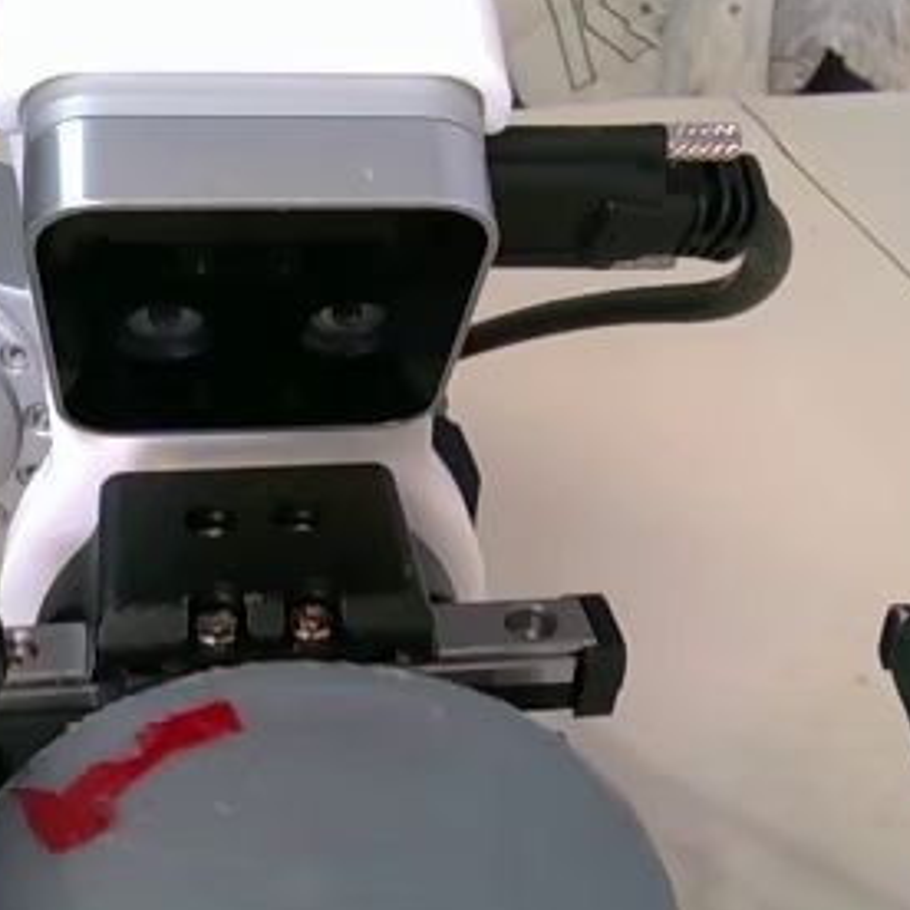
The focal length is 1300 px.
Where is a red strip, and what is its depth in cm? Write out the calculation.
Pixel: (77, 812)
Endpoints: (30, 825), (238, 726)
Size in pixels = √((238 - 30)² + (825 - 726)²) = 230 px
Real size ≈ 1.5 cm
Distance from the camera = focal length · real size / size in pixels = 1300 · 1.5 / 230 = 8.5 cm
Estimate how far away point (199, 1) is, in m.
0.112
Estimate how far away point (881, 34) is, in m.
1.115
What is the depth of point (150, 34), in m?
0.111
